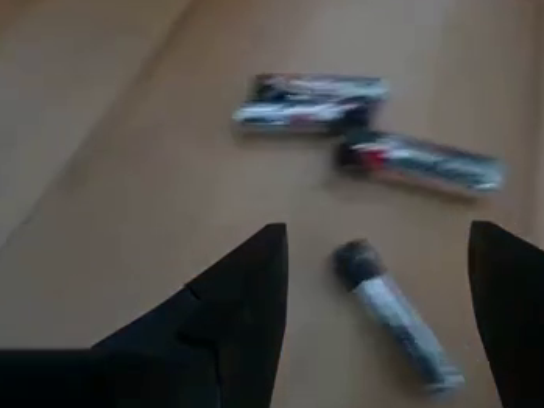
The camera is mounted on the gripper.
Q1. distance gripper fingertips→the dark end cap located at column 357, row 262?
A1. 3.1 centimetres

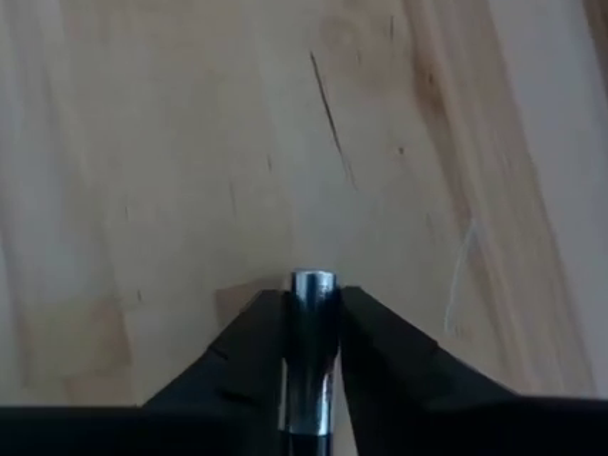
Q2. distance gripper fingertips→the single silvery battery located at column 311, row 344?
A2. 1.2 centimetres

